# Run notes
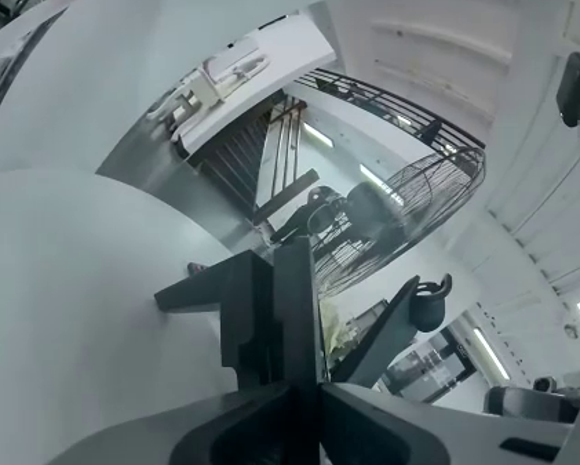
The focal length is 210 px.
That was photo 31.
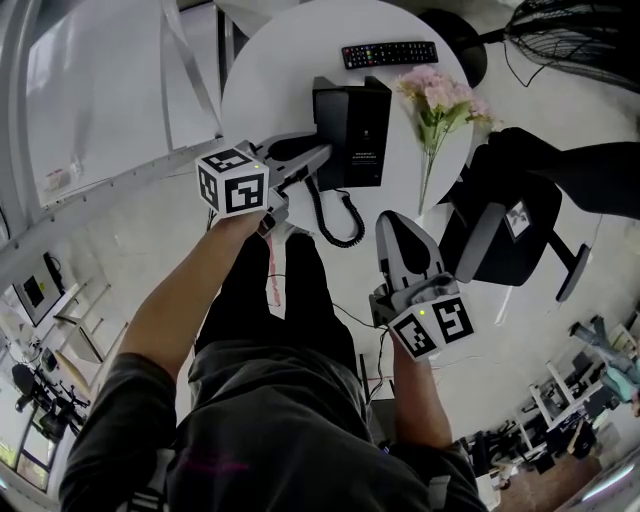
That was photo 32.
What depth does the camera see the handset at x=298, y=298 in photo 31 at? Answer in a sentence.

It's about 0.3 ft away.

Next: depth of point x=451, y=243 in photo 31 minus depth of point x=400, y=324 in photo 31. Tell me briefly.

by 7.2 ft

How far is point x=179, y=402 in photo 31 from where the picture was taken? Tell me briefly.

Around 0.3 ft.

